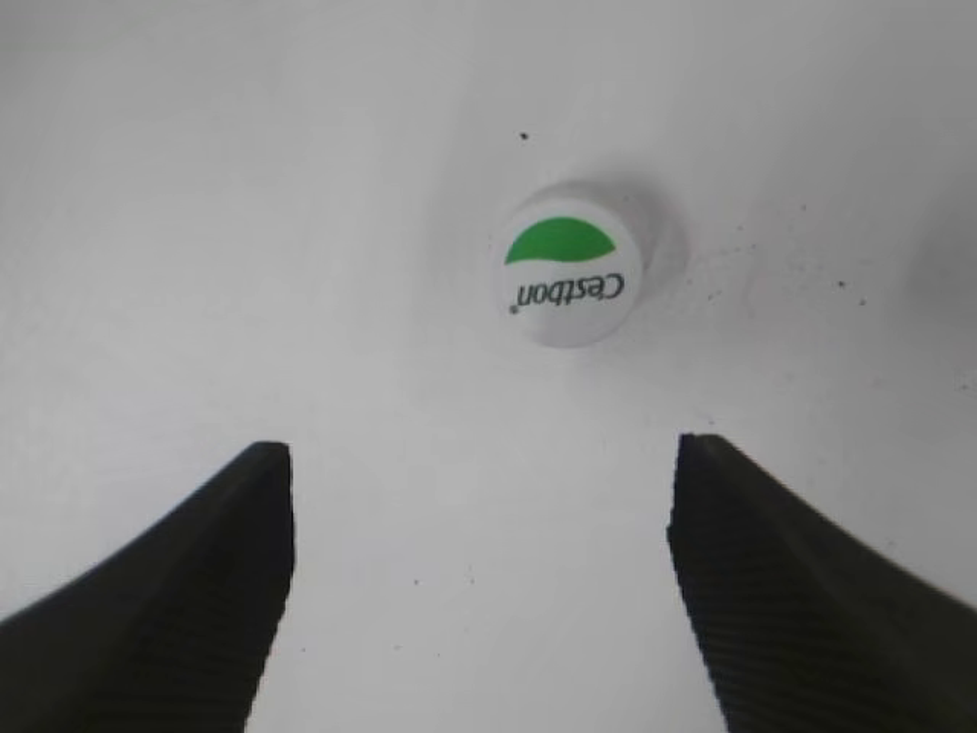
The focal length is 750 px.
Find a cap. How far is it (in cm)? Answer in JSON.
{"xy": [568, 268], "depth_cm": 14.7}
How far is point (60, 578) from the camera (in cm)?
20.8
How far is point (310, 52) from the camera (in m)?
0.150
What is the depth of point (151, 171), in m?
0.165
